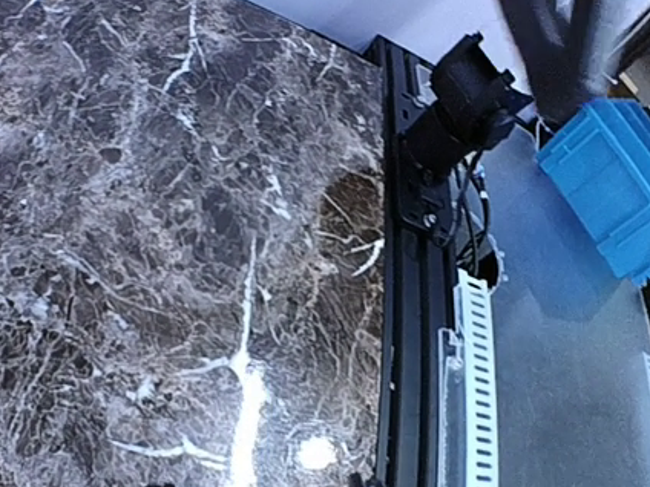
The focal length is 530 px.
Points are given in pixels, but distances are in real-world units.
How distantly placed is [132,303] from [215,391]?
76 mm

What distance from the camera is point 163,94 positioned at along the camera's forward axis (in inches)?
16.46

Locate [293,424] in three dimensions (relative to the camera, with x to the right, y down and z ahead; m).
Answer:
(-0.019, 0.120, 0.334)

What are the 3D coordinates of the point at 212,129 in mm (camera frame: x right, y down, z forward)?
(-93, -96, 427)

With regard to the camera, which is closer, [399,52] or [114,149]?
[114,149]

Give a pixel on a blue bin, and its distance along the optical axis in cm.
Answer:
(607, 181), 62.2 cm

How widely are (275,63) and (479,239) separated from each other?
27.6 cm

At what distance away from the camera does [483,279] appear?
20.13 inches

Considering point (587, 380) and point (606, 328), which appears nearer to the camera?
point (587, 380)

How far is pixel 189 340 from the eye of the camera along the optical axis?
325mm

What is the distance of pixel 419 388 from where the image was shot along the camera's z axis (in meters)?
0.40

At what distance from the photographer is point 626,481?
48.9 centimetres

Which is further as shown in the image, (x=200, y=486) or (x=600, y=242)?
(x=600, y=242)

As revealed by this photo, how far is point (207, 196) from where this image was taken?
389 mm

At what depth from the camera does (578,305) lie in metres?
0.59

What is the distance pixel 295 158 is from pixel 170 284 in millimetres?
176

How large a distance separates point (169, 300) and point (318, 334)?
11.2 centimetres

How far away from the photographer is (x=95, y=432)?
26.5 cm

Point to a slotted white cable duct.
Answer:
[477,440]
